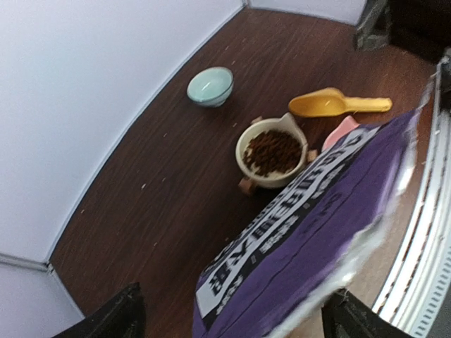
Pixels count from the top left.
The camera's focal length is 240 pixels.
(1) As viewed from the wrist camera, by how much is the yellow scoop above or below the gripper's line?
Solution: 4.2 centimeters up in the wrist view.
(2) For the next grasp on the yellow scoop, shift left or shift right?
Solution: Hmm, right.
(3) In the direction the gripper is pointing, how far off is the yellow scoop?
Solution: That'd be 40.3 centimeters.
